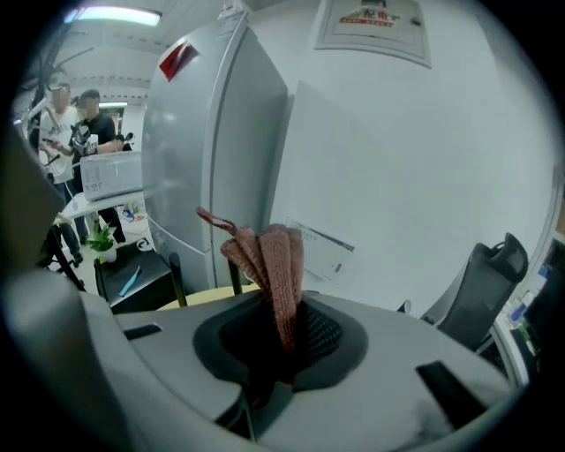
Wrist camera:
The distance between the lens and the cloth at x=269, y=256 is nine centimetres.
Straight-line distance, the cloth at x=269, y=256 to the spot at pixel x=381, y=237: fifty centimetres.
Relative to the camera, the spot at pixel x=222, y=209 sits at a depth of forty-nine centimetres.
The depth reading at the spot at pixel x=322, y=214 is fifty-one centimetres.
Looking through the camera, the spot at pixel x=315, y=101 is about forty centimetres away.
